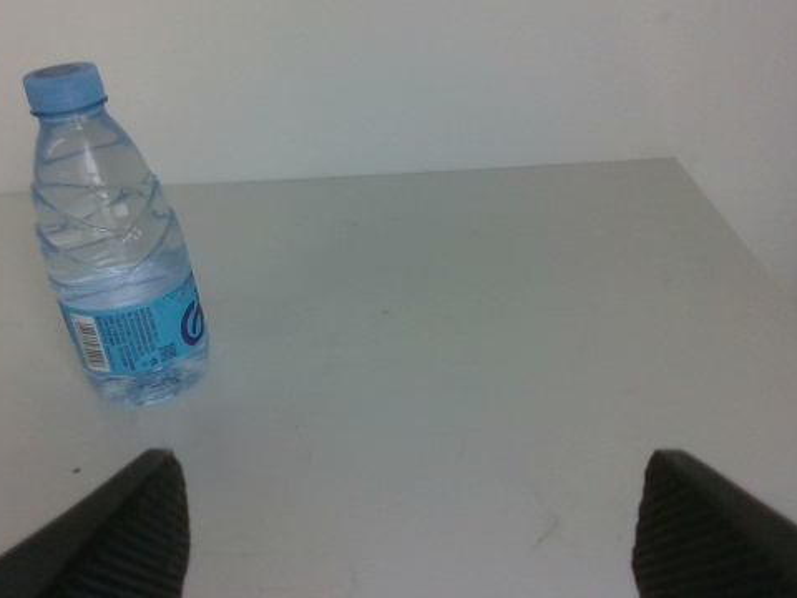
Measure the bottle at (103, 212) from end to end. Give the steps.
Physical span ≈ 16.5 cm
Edge pixels: (62, 64), (156, 400)
Span in pixels = √((156 - 62)² + (400 - 64)²) = 349 px
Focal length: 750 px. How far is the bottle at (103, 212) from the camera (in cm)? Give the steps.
Distance from the camera = focal length × physical span / span in pixels = 750 × 16.5 / 349 = 35.5 cm
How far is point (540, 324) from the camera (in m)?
0.427
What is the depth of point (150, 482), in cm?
10.2
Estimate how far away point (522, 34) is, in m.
0.574
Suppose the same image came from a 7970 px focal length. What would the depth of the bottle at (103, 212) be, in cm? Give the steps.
Distance from the camera = focal length × physical span / span in pixels = 7970 × 16.5 / 349 = 376.8 cm
